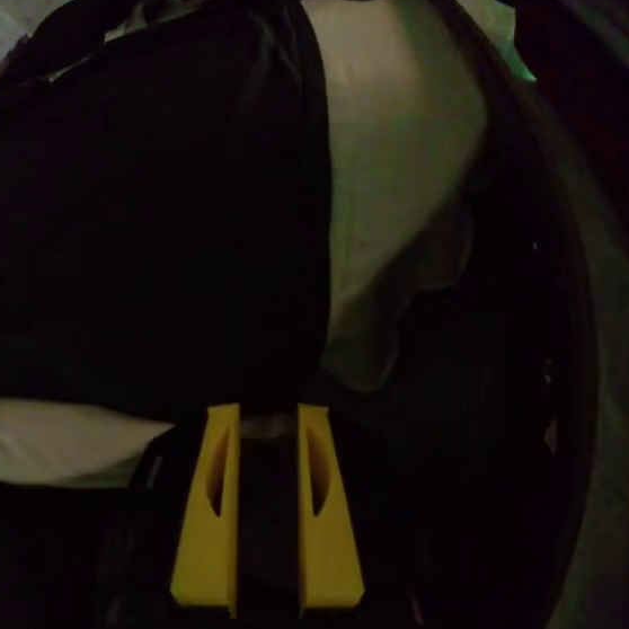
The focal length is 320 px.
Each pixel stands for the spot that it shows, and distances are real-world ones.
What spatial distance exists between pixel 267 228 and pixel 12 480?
295 mm

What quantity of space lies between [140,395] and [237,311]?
8.2cm

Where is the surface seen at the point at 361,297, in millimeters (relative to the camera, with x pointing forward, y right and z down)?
(178, 26, -10)

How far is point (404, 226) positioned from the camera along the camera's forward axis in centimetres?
18.4

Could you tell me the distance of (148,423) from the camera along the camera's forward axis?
0.579 ft

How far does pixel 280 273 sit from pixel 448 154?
0.454ft

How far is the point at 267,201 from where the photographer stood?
0.193 metres

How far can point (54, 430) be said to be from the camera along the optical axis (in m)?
0.179

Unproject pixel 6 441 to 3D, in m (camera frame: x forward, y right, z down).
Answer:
(0.180, -0.274, 0.091)

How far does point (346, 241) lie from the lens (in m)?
0.186

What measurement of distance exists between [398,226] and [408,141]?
0.073 m

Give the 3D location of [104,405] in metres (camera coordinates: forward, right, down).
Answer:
(0.181, -0.144, 0.055)

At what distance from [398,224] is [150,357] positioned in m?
0.165

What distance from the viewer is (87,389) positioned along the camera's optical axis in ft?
0.584

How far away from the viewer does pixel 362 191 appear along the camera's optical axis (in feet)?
0.643

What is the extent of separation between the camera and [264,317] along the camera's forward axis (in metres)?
0.178

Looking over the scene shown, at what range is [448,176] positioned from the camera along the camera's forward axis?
0.192 meters
